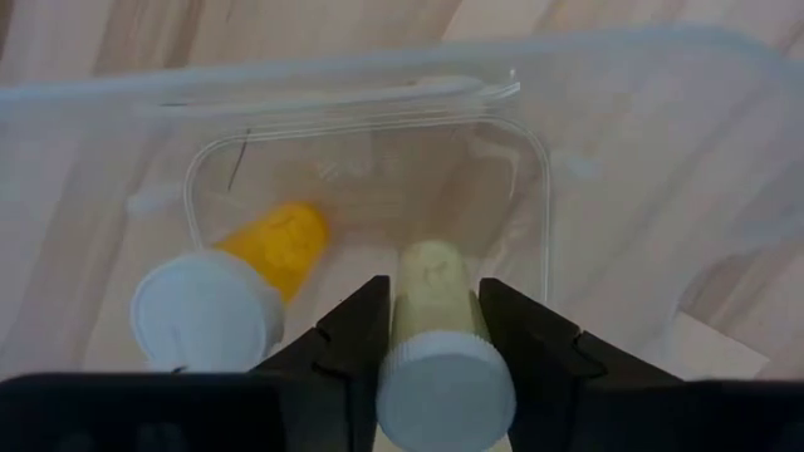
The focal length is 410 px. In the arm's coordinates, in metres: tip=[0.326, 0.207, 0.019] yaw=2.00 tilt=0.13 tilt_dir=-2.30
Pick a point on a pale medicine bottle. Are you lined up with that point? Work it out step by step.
Pale medicine bottle: at (435, 283)
Going straight down, the gripper lands at: (442, 300)
Offset right in the image ≈ -0.002 m
Offset up in the image ≈ 0.007 m
Image right, in the arm's axes = (cos(yaw), sin(yaw)) = (cos(2.00), sin(2.00)) = (-0.416, 0.909)
Image up, in the arm's axes = (-sin(yaw), cos(yaw)) = (-0.909, -0.416)
Move = offset right × image right + offset up × image up = -0.002 × (-0.416, 0.909) + 0.007 × (-0.909, -0.416) = (-0.006, -0.005) m
New position = tip + move = (0.326, 0.207) + (-0.006, -0.005) = (0.320, 0.202) m
Distance to move = √((-0.006)² + (-0.005)²) = 0.008 m
Lined up (within 0.02 m)? 0.008 < 0.02, so yes
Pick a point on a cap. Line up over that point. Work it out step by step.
Cap: at (446, 392)
Going straight down, the gripper lands at: (442, 300)
Offset right in the image ≈ 0.000 m
Offset up in the image ≈ -0.003 m
Image right, in the arm's axes = (cos(yaw), sin(yaw)) = (cos(2.00), sin(2.00)) = (-0.416, 0.909)
Image up, in the arm's axes = (-sin(yaw), cos(yaw)) = (-0.909, -0.416)
Move = offset right × image right + offset up × image up = 0.000 × (-0.416, 0.909) + (-0.003) × (-0.909, -0.416) = (0.003, 0.001) m
New position = tip + move = (0.326, 0.207) + (0.003, 0.001) = (0.329, 0.208) m
Distance to move = √(0.003² + 0.001²) = 0.003 m
Lined up before moving (within 0.02 m)? 0.003 < 0.02, so yes
